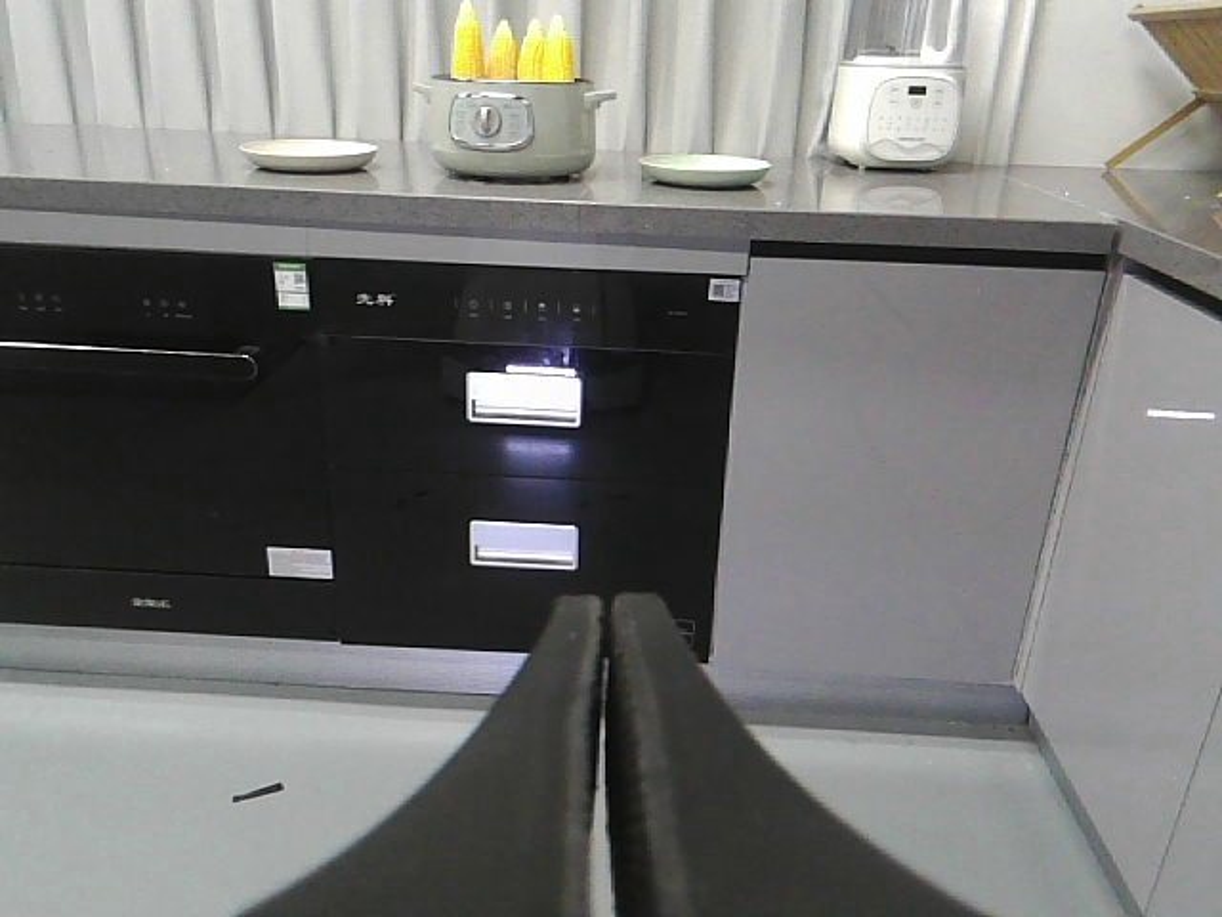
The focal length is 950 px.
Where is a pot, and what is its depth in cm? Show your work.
Pixel: (493, 128)
Endpoints: (427, 126), (595, 131)
Apparent span = √((595 − 427)² + (131 − 126)²) = 168 px
Real span ≈ 24.1 cm
Distance = focal length × real span ÷ apparent span = 950 × 24.1 ÷ 168 = 136.3 cm
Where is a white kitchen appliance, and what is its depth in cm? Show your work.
Pixel: (898, 100)
Endpoints: (836, 81), (962, 85)
Apparent span = √((962 − 836)² + (85 − 81)²) = 126 px
Real span ≈ 20.7 cm
Distance = focal length × real span ÷ apparent span = 950 × 20.7 ÷ 126 = 156.1 cm
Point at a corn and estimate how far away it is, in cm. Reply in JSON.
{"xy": [503, 58], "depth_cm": 144.9}
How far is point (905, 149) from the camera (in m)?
1.586
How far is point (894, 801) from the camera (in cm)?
138.4
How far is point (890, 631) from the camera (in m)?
1.465
